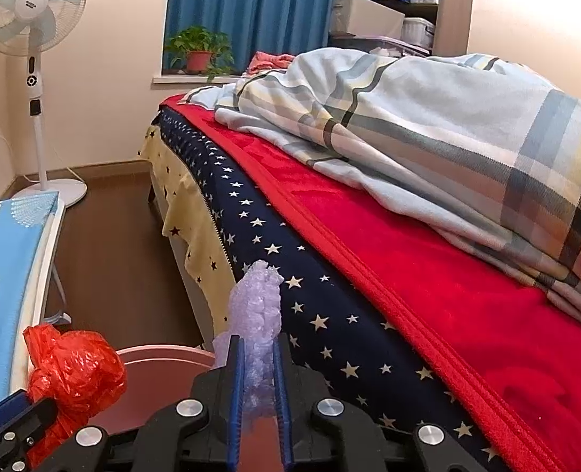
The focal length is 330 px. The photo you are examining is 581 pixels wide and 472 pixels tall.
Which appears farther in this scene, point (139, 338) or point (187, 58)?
point (187, 58)

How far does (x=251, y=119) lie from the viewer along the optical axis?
529mm

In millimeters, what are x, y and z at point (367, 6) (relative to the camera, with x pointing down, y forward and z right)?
(-1661, 1892, 593)

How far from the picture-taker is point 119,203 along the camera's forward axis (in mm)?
1262

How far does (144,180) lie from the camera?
1491 millimetres

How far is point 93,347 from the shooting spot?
17.3 cm

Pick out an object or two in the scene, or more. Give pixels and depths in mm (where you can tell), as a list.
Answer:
- purple foam net sleeve (259,311)
- red bag (73,370): 152 mm
- standing fan (35,34): 781 mm
- pink bin (161,359): 319 mm

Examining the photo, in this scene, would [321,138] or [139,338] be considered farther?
[139,338]

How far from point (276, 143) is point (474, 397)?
0.397m

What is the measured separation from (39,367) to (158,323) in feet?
2.131

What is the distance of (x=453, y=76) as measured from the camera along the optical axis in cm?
28.0

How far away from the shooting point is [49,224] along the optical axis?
426 mm

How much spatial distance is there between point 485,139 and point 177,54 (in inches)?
69.98

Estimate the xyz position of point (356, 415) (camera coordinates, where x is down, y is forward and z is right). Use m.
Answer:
(0.044, 0.072, 0.017)

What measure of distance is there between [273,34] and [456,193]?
226.5 centimetres

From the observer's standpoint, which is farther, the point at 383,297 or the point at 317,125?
the point at 317,125

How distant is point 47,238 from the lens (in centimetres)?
39.5

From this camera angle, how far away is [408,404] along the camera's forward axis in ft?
0.507
